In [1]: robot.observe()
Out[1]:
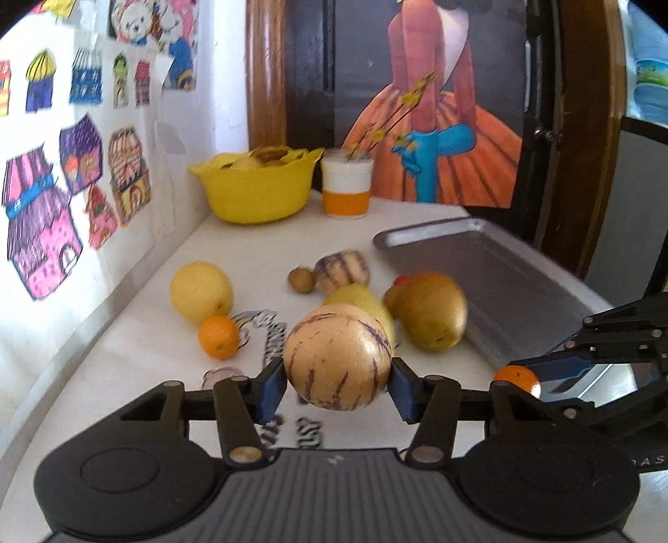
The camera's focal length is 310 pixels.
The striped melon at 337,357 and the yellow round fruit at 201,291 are 15.6 cm apart.
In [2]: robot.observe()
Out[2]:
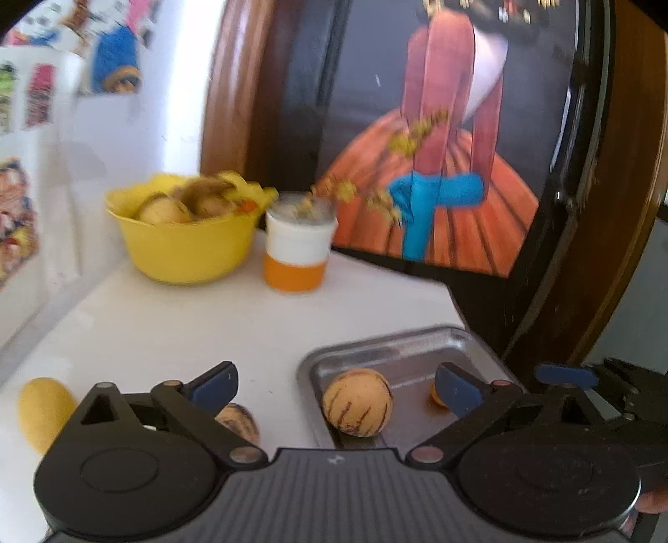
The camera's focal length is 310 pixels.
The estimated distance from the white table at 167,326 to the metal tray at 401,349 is 23.7 cm.
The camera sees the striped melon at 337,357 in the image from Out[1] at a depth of 12.2 cm.
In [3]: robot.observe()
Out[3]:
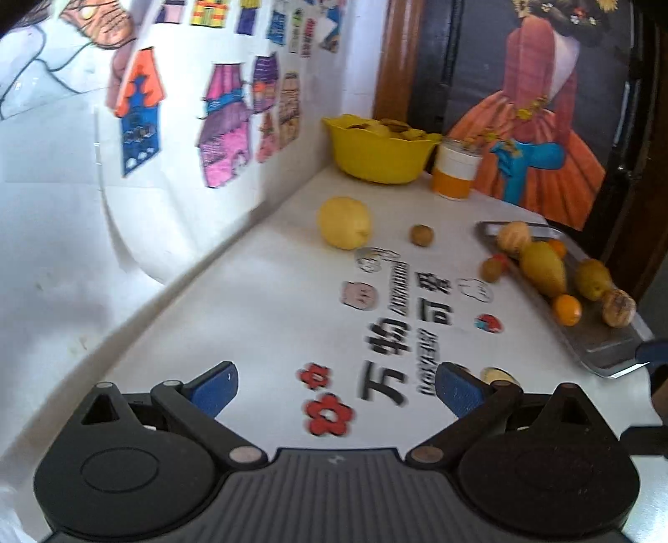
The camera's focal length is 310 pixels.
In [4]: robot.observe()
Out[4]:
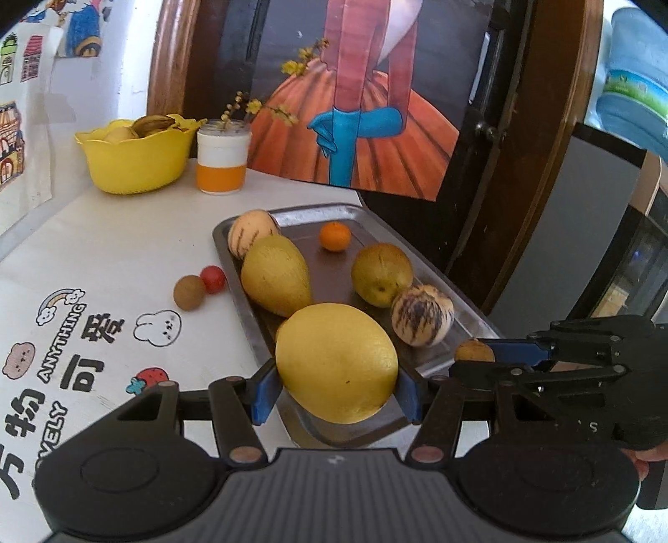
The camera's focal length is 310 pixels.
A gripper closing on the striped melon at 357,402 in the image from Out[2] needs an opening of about 5.2 cm.
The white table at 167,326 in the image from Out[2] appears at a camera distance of 27.8 cm.
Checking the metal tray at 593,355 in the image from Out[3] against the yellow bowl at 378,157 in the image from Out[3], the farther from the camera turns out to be the yellow bowl.
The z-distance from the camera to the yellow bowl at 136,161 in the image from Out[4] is 32.2 cm.
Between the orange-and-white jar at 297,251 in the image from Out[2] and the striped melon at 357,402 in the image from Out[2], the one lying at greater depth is the orange-and-white jar.
